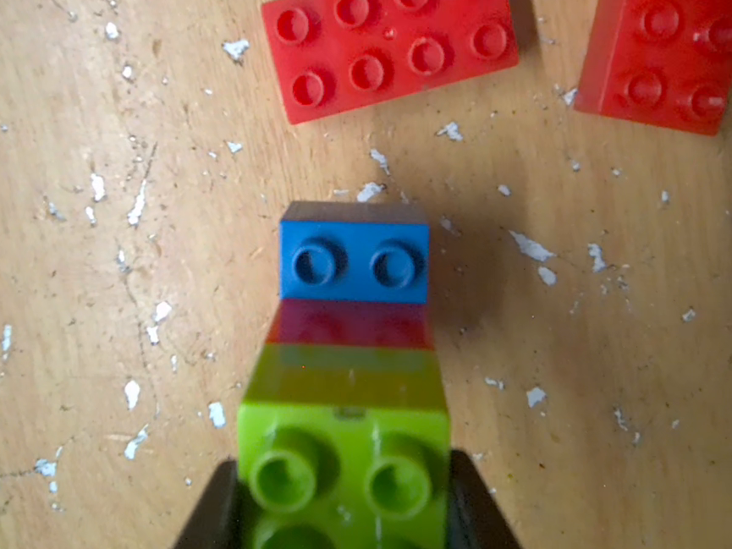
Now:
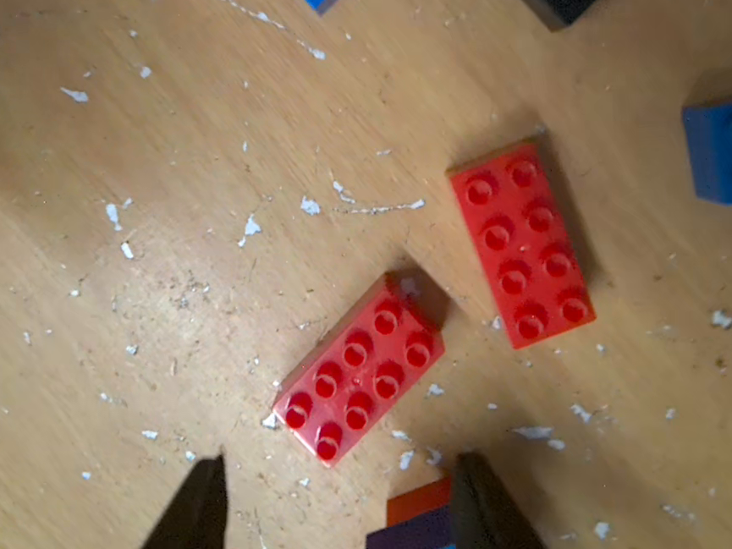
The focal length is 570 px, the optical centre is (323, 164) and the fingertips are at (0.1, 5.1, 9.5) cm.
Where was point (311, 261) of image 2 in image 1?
out of view
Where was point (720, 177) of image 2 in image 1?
out of view
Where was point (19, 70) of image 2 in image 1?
out of view
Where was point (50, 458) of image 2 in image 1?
out of view
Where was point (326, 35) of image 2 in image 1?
out of view
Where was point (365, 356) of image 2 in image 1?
[420, 7]
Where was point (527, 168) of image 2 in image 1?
out of view
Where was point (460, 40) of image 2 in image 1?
out of view
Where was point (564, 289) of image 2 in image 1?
[704, 77]
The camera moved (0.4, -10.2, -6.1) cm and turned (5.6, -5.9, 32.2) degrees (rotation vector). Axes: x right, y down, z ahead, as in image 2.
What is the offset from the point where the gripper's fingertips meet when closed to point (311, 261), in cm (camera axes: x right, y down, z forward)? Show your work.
Same point in image 1: out of view, so can't triangulate
Estimated depth ≈ 22.9 cm
Right of the camera ≈ -0.5 cm
Down from the camera ≈ 3.7 cm
Offset = (right, down, depth) − fingertips = (-0.5, 3.7, 22.9) − (0.1, 5.1, 9.5) = (-0.6, -1.4, 13.4) cm
Between the fingers? no
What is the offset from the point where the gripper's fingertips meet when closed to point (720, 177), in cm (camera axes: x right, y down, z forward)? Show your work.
Same point in image 1: out of view, so can't triangulate
Estimated depth ≈ 19.2 cm
Right of the camera = (x − centre x) × depth ÷ focal length = (720 − 323) × 19.2 ÷ 570 = 13.4 cm
Down from the camera = (y − centre y) × depth ÷ focal length = (177 − 164) × 19.2 ÷ 570 = 0.4 cm
Offset = (right, down, depth) − fingertips = (13.4, 0.4, 19.2) − (0.1, 5.1, 9.5) = (13.3, -4.7, 9.7) cm
Between the fingers? no
